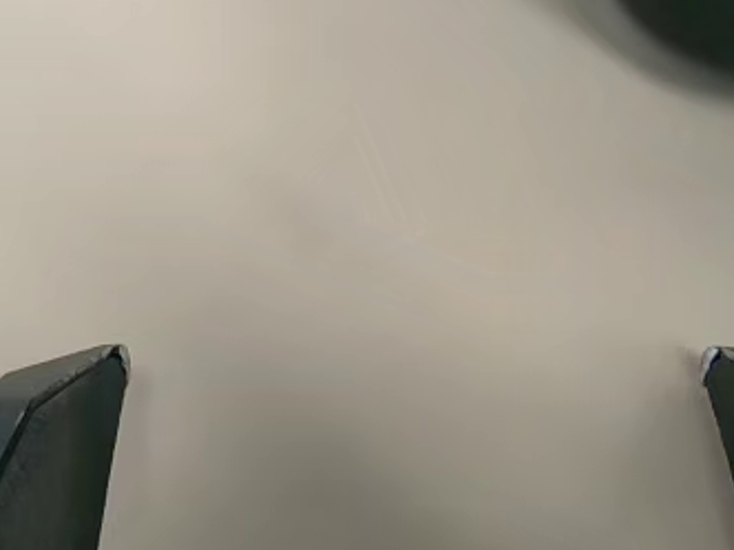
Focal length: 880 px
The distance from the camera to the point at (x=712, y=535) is 9.5 centimeters.
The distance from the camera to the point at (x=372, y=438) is 10.2 centimeters.
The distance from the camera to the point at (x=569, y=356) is 10.6 centimeters.
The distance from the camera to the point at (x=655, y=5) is 12.2 centimeters.
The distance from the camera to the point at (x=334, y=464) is 10.0 centimeters.
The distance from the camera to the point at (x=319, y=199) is 11.9 centimeters.
